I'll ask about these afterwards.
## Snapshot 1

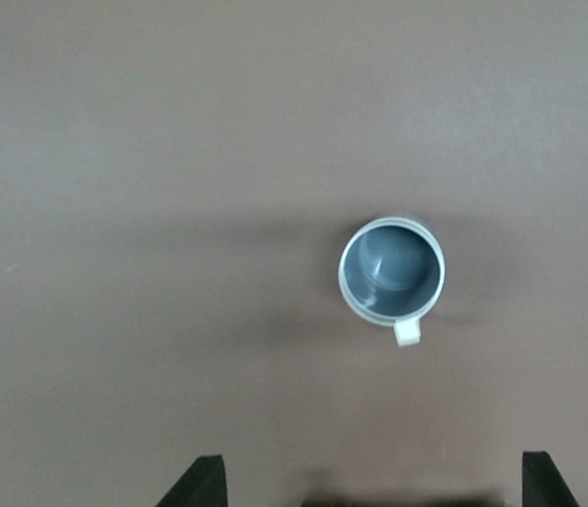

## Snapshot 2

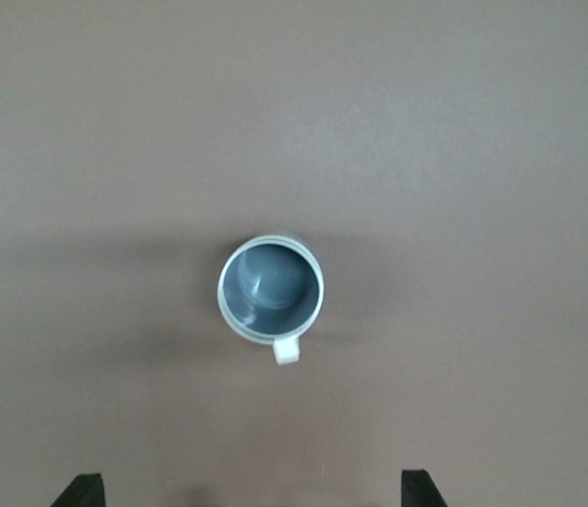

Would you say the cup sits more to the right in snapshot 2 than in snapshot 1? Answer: no
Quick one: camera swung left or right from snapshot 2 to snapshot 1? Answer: left
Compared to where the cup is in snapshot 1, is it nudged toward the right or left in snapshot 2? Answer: left
